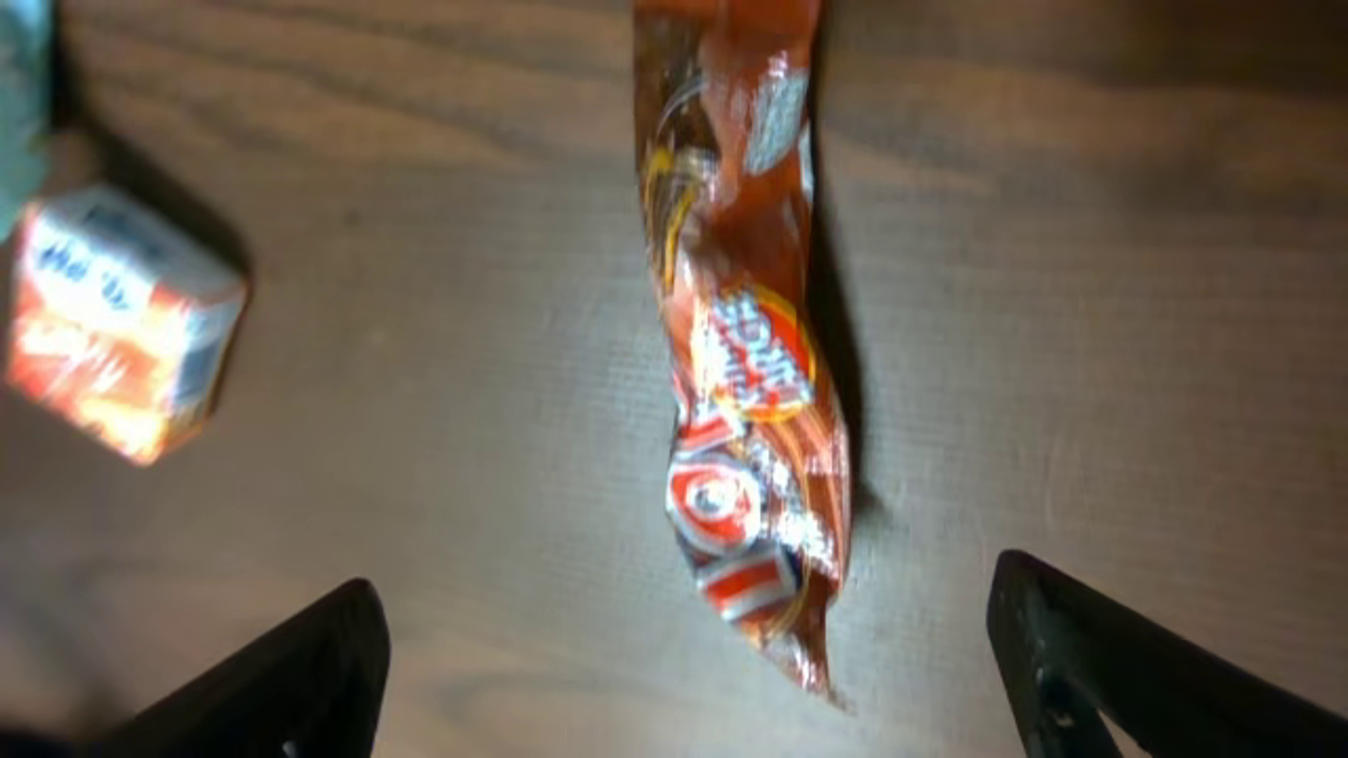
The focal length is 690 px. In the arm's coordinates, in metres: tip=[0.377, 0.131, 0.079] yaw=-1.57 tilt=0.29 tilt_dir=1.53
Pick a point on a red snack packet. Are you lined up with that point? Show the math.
Red snack packet: at (761, 481)
Where the gripper would land: (752, 423)
Gap right in the image ≈ 0.003 m
Gap up in the image ≈ -0.015 m
Image right, in the arm's axes = (cos(yaw), sin(yaw)) = (cos(-1.57), sin(-1.57)) = (0.001, -1.000)
Image up, in the arm's axes = (-sin(yaw), cos(yaw)) = (1.000, 0.001)
Move = gap right · image right + gap up · image up = 0.003 · (0.001, -1.000) + (-0.015) · (1.000, 0.001) = (-0.015, -0.003) m
New position = tip + move = (0.377, 0.131) + (-0.015, -0.003) = (0.362, 0.128) m
Length of the move = √((-0.015)² + (-0.003)²) = 0.015 m
Lined up (within 0.02 m)? 0.015 < 0.02, so yes
